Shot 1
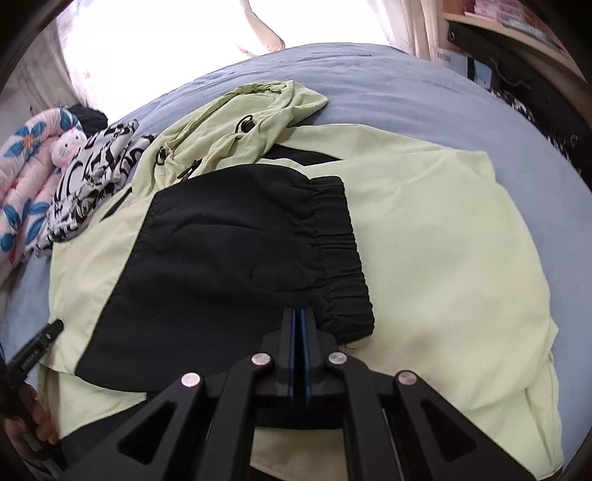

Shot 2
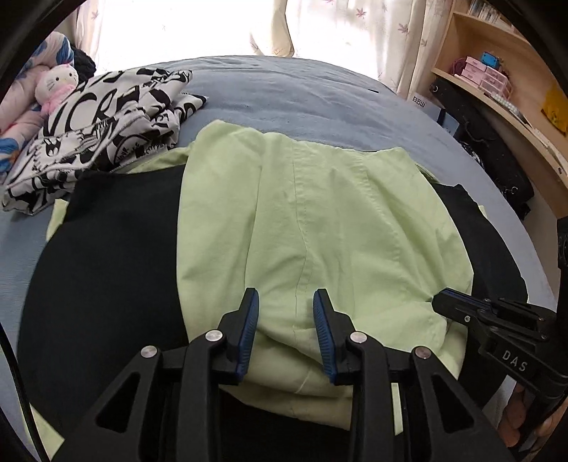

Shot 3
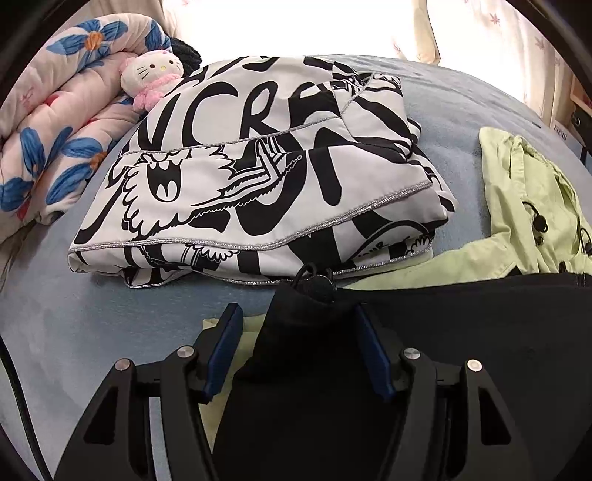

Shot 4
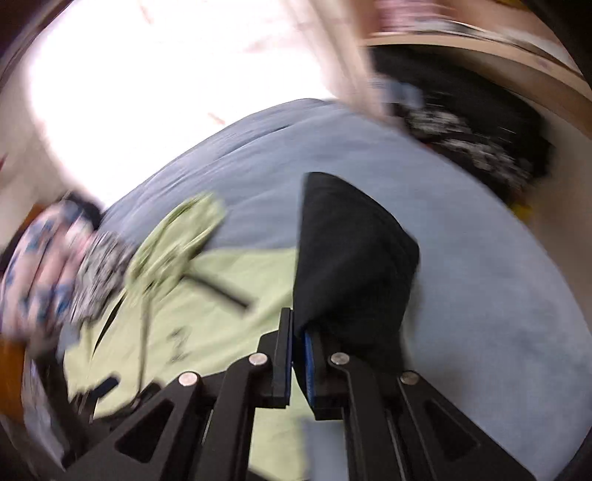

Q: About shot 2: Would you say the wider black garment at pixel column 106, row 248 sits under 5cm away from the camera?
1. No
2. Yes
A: 1
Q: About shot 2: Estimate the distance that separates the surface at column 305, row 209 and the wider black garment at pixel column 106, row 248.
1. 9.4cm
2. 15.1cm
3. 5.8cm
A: 2
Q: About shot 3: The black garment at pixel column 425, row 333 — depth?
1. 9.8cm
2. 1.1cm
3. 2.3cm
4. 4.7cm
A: 1
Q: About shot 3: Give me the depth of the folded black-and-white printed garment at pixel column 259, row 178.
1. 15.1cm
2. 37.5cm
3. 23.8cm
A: 1
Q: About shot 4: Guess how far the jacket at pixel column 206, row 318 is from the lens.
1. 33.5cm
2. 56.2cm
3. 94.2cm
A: 1
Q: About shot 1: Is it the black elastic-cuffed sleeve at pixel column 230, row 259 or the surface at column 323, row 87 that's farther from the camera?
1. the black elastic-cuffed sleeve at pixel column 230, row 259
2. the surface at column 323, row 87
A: 2
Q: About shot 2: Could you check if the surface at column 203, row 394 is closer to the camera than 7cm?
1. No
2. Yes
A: 2
